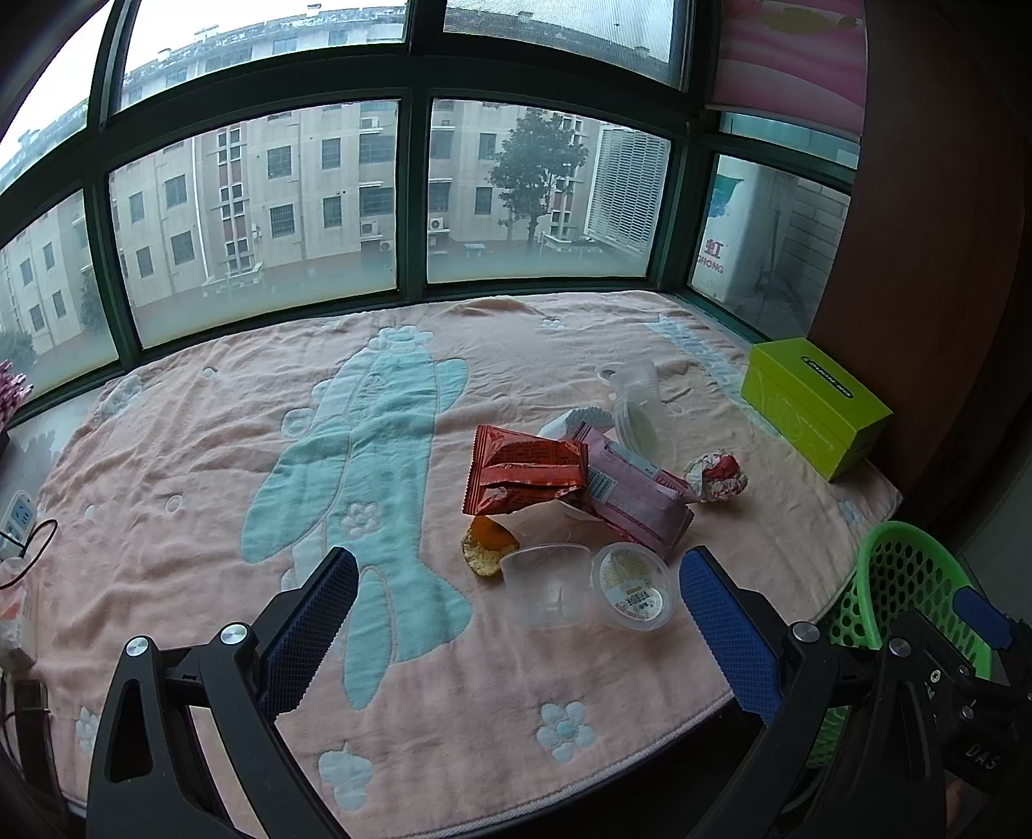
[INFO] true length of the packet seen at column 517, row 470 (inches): 4
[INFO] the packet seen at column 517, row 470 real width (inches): 2
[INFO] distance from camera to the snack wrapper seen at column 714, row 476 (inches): 14
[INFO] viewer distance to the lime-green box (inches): 15
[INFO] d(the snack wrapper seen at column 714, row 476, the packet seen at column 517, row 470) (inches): 8
